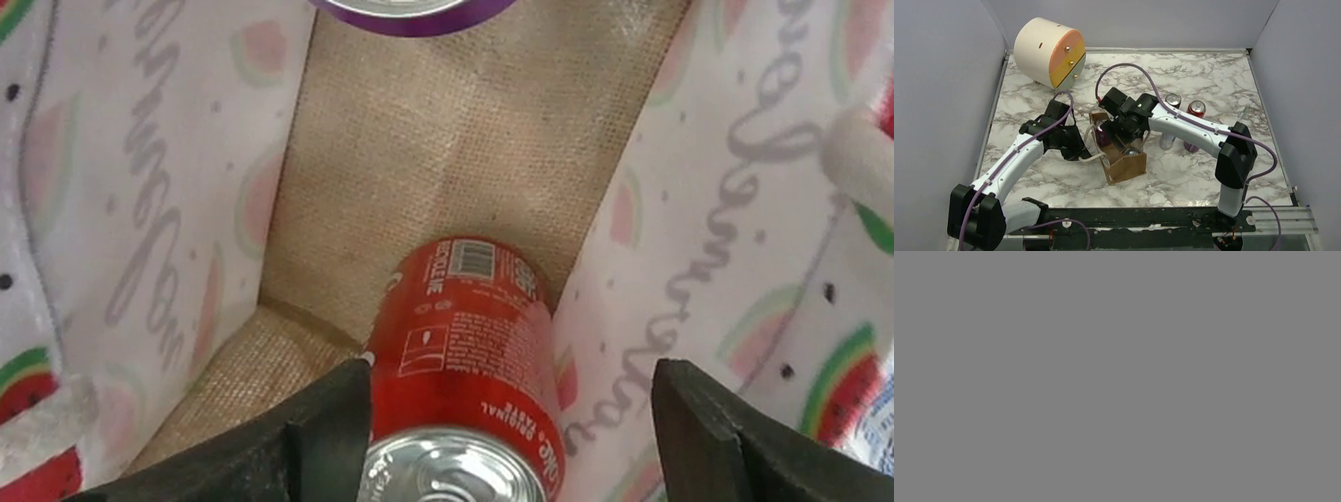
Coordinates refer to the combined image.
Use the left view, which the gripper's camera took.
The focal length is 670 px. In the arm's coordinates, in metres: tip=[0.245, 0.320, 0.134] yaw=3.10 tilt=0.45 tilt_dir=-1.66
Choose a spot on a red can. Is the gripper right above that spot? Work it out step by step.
Red can: at (459, 429)
Going straight down, the gripper lands at: (511, 206)
Offset right in the picture ~ -0.013 m
Offset up in the picture ~ -0.021 m
Picture right, in the arm's axes = (cos(yaw), sin(yaw)) = (cos(3.10), sin(3.10)) = (-0.999, 0.042)
Picture up, in the arm's axes = (-sin(yaw), cos(yaw)) = (-0.042, -0.999)
Move = offset right * picture right + offset up * picture up = -0.013 * (-0.999, 0.042) + (-0.021) * (-0.042, -0.999) = (0.014, 0.020) m
Goal = tip + move = (0.245, 0.320) + (0.014, 0.020) = (0.259, 0.340) m
Distance to move = sqrt(0.014**2 + 0.020**2) = 0.024 m
Lined up (within 0.02 m)? 0.024 >= 0.02, so no
